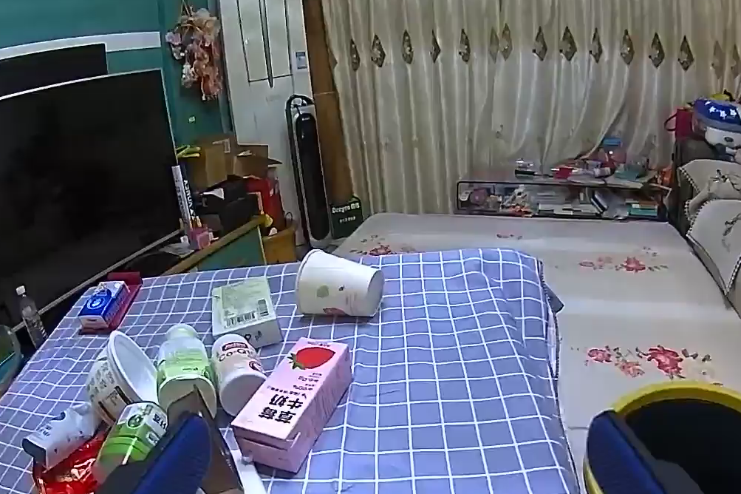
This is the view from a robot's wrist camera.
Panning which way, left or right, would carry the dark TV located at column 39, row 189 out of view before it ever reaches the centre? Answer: right
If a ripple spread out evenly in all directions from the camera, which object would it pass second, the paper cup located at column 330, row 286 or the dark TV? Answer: the dark TV
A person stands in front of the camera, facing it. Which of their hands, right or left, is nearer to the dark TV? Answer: right
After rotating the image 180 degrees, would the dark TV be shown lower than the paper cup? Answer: yes
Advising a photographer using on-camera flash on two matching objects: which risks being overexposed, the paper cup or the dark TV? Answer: the paper cup
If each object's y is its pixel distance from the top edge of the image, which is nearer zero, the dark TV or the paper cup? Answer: the dark TV
